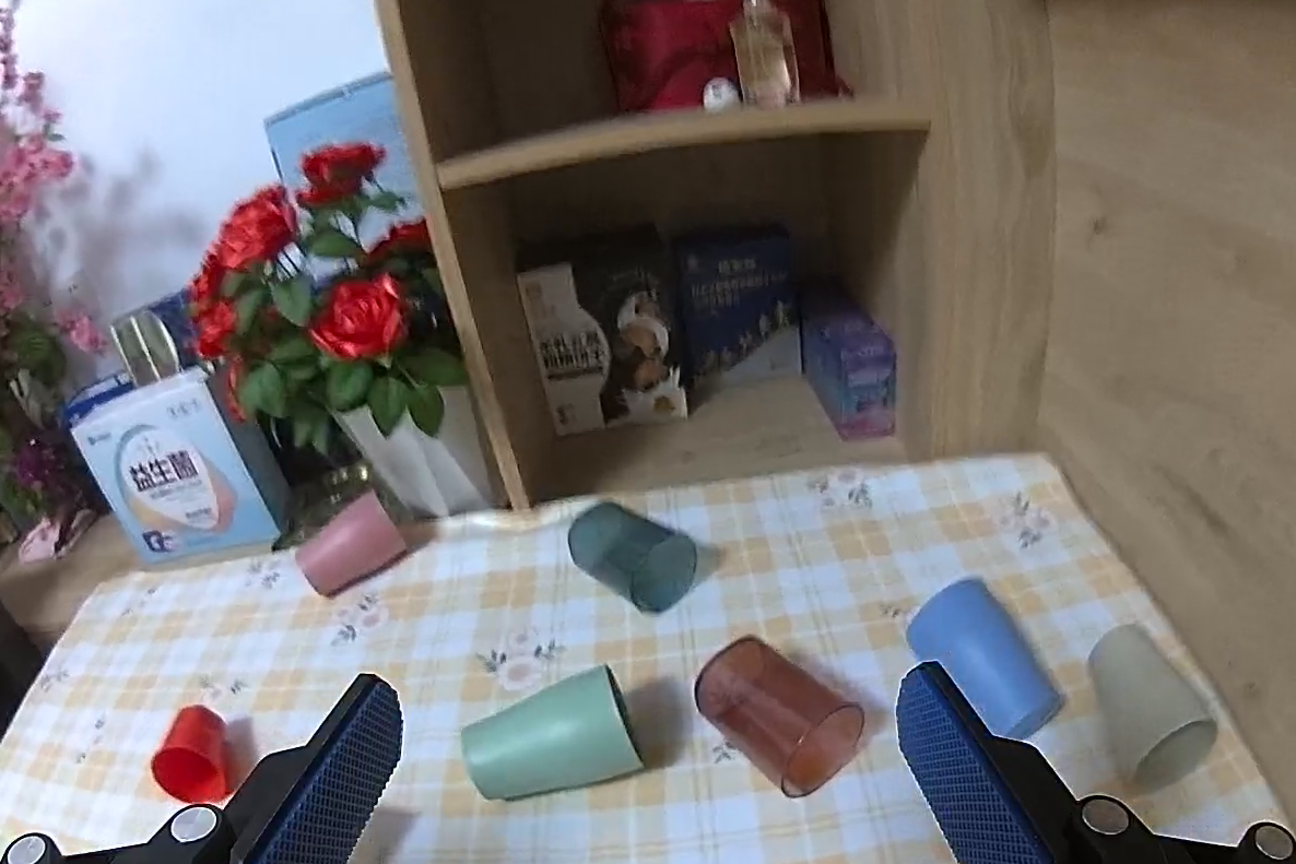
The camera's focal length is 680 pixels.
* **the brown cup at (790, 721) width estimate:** 6.1 centimeters
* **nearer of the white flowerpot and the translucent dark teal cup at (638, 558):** the translucent dark teal cup
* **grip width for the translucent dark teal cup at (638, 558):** 6.6 centimeters
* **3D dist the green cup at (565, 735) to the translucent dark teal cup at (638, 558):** 16.7 centimeters
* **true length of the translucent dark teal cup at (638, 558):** 11.0 centimeters
